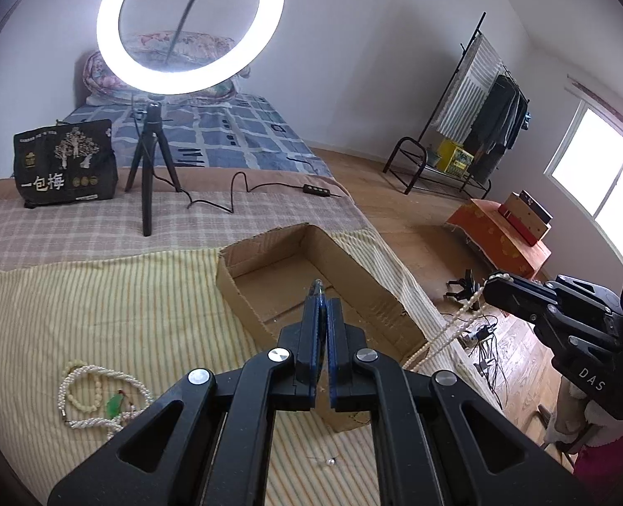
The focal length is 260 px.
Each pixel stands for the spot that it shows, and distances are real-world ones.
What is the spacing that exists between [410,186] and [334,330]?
1.890 metres

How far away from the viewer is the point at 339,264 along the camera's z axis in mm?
382

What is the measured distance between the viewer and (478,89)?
1.393 metres

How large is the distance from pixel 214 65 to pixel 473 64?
6.476ft

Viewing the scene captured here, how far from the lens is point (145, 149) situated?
0.301m

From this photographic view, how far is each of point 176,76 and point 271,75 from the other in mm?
1360

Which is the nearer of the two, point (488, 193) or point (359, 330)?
point (359, 330)

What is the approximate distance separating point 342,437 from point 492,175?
3.270m

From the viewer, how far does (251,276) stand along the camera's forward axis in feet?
1.166

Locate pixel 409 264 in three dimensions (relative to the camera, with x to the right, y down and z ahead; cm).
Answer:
(46.0, 5.8, 113.8)

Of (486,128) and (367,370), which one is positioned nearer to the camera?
(367,370)

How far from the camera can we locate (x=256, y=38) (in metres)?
0.242

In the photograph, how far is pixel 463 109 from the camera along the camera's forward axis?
1.510 meters

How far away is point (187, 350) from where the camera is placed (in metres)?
0.252

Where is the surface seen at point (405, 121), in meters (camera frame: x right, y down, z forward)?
(0.819, -1.148, 1.913)

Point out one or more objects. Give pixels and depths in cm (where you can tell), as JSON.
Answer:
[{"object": "tripod", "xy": [147, 175], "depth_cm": 32.0}, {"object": "wooden floor", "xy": [423, 210], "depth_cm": 169.7}, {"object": "small pearl earring", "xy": [330, 461]}, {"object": "black bag", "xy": [65, 169]}, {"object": "green pendant", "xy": [114, 405]}, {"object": "open cardboard box", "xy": [363, 291], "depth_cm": 36.6}]

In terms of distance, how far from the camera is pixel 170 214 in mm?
390
